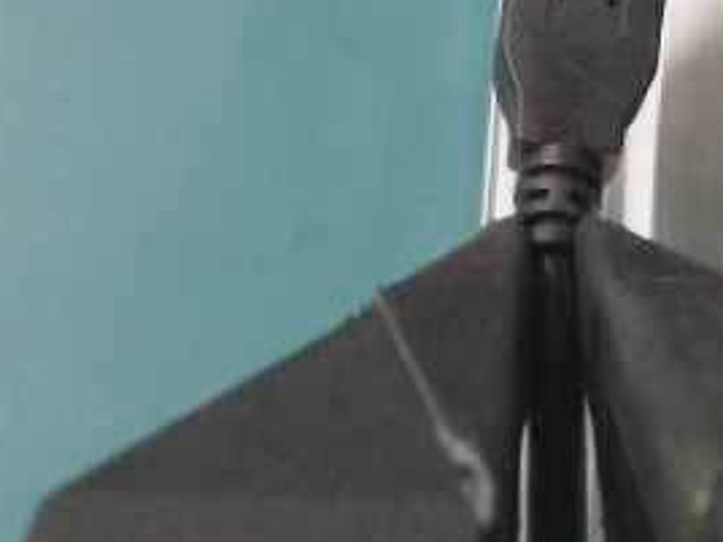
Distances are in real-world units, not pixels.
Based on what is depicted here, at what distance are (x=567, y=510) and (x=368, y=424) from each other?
0.185 feet

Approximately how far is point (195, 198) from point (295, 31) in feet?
0.090

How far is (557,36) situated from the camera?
0.161 metres

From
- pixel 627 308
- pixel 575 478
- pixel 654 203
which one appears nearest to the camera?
pixel 627 308

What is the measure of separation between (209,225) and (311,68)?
2.6 centimetres

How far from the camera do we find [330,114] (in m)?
0.234

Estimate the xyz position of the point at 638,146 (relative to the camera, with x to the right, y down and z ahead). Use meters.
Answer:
(0.032, -0.015, 0.204)

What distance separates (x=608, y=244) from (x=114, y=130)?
107 mm

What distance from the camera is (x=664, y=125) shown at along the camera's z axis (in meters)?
0.203

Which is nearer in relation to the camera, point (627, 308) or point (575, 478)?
point (627, 308)

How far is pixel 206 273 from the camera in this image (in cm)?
22.6

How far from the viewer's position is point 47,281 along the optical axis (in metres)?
0.226

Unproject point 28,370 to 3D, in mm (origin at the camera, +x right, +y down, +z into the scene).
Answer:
(-41, 12, 222)

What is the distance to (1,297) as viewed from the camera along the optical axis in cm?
22.5

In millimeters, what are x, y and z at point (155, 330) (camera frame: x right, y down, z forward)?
(-26, 7, 224)

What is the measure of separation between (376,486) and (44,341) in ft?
0.481

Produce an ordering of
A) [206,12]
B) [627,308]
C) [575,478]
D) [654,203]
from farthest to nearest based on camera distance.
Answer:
[206,12] → [654,203] → [575,478] → [627,308]

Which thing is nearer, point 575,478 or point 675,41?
point 575,478

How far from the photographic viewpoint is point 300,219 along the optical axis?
229mm

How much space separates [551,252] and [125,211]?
88mm

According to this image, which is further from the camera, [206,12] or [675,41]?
[206,12]

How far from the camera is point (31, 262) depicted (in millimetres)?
227

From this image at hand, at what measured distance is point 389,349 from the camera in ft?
0.359
